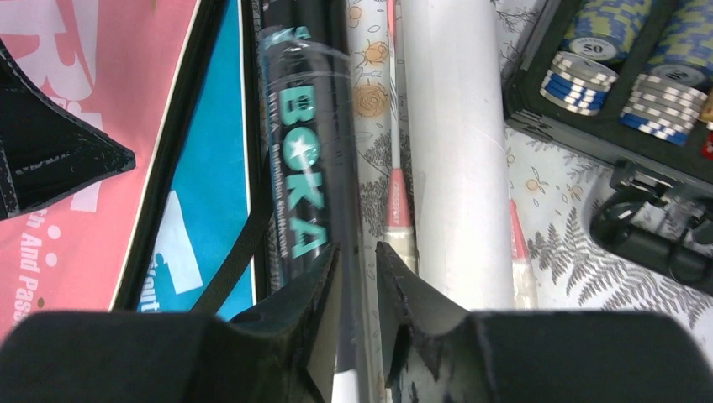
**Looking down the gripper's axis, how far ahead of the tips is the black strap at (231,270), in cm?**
6.6 cm.

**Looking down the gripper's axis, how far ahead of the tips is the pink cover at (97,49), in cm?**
19.4 cm.

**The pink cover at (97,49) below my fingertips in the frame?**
No.

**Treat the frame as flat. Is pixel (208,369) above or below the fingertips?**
Below.

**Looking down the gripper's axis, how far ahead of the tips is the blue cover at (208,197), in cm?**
11.3 cm.

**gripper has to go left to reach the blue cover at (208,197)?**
Yes.

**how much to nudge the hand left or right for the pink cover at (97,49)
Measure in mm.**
Left: 206 mm.

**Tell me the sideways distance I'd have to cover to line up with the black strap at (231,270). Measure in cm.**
Left: 10.3 cm.

